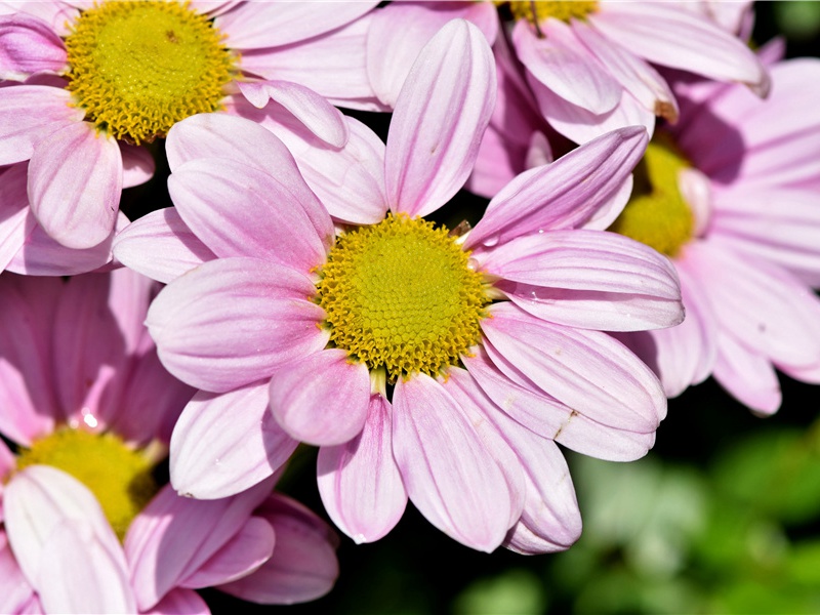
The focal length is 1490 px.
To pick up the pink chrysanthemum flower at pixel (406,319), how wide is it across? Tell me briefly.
Close to 0.056 m.
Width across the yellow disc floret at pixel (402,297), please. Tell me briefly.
Best guess: 0.018 m.
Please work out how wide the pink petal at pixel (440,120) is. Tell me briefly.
About 0.009 m across.
